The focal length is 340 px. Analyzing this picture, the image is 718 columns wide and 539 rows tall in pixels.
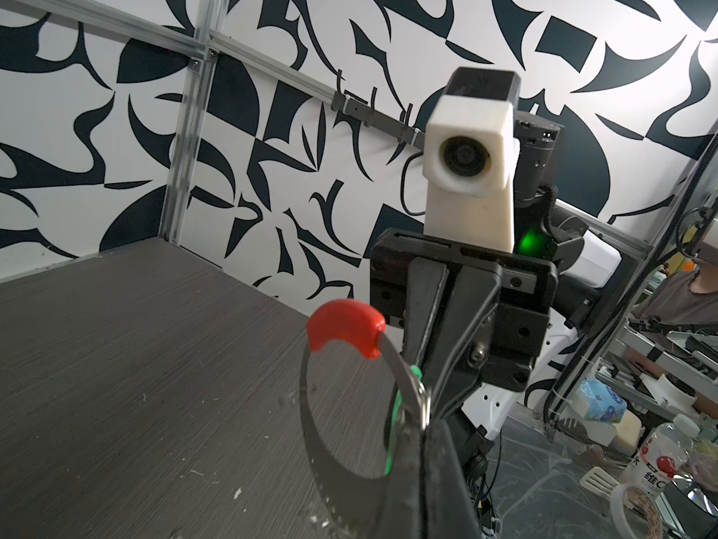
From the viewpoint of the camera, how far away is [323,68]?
721 mm

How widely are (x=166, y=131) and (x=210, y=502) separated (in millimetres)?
701

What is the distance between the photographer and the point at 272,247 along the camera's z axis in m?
0.893

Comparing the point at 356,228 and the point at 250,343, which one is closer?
the point at 250,343

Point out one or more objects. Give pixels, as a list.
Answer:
- keyring [310,433]

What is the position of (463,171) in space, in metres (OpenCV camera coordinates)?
(0.044, -0.038, 0.134)

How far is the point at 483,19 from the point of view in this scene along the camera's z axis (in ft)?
1.942

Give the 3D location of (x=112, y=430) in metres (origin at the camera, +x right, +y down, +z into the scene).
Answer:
(-0.300, 0.186, 0.504)

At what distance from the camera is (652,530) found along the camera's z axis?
555mm

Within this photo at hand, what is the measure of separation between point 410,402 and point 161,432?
1.703 ft

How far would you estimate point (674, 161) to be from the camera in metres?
0.544

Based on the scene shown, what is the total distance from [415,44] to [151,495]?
0.768 m

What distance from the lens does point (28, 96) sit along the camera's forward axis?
1.957 feet

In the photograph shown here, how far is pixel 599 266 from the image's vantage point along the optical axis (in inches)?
14.74

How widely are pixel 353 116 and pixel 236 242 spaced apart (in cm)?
43.1

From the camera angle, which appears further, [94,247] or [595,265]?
[94,247]

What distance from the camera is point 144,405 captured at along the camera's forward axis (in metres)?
0.544

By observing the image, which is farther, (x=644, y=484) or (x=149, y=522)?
(x=644, y=484)
